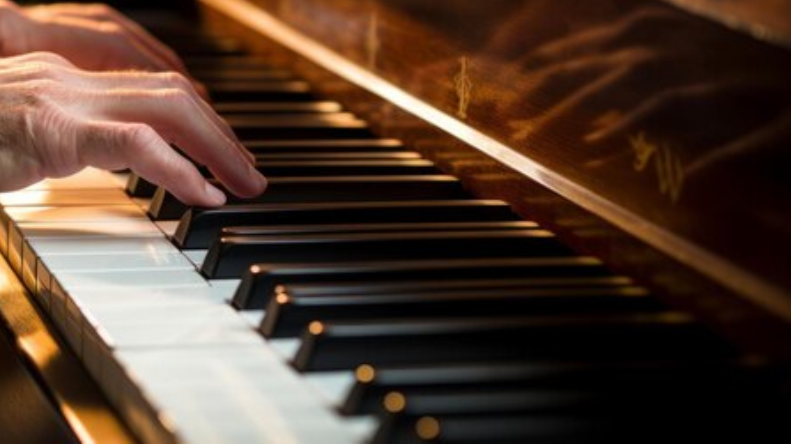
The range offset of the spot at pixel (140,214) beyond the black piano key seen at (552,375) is 14.2cm.
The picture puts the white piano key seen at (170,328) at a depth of 60.5cm.
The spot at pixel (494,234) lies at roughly 65.8cm from the camera.
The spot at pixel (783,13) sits 54.8cm from the camera.
